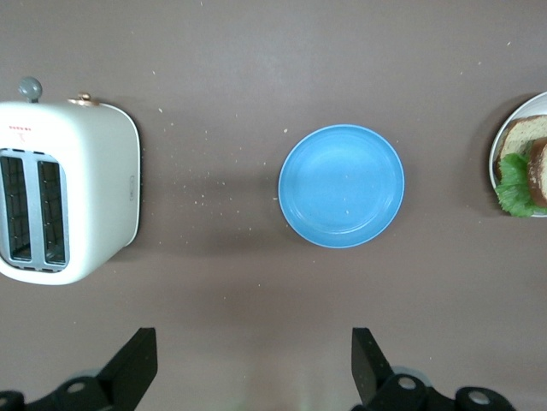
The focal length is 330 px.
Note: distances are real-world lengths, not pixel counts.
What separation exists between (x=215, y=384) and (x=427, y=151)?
58.8 cm

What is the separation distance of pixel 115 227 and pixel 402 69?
1.576 feet

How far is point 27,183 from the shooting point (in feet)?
1.241

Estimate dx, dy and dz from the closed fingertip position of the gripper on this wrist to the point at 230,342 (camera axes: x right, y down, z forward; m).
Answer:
(-0.078, 0.191, 0.466)

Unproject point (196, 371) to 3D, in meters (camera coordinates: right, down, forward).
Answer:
(-0.158, 0.319, 0.649)

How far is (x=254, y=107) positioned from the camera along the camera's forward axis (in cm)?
51.1

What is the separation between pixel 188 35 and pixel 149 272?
0.396 m

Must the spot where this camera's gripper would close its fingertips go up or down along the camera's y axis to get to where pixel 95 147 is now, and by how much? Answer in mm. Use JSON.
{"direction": "up", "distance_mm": 135}

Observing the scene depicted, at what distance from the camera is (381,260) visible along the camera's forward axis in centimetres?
58.2

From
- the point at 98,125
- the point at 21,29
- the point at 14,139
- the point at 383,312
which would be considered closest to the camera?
the point at 14,139

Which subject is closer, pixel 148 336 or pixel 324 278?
pixel 148 336

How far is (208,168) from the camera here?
0.538 metres

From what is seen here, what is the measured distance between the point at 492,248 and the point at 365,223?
236mm

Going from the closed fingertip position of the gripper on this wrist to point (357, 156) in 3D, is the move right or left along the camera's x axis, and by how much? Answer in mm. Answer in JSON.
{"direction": "right", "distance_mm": 139}

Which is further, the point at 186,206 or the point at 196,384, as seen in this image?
the point at 196,384

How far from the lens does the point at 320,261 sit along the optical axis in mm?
583

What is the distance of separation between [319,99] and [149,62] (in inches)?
10.31

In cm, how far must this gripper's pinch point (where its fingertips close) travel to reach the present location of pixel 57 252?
37.7

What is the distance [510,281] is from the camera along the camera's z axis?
0.591 metres

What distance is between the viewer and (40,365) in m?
0.646

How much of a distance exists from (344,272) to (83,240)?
1.346 feet

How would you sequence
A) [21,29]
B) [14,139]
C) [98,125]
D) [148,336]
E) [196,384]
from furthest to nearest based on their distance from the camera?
[196,384], [21,29], [98,125], [14,139], [148,336]

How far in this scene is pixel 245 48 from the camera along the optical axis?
488 millimetres

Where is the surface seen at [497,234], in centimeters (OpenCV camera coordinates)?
(38.2, 4.3, 56.8)

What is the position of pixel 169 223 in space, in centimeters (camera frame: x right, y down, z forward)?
(-18.2, 2.5, 56.4)

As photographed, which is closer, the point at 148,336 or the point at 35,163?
the point at 148,336

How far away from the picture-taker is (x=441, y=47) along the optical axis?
1.599ft
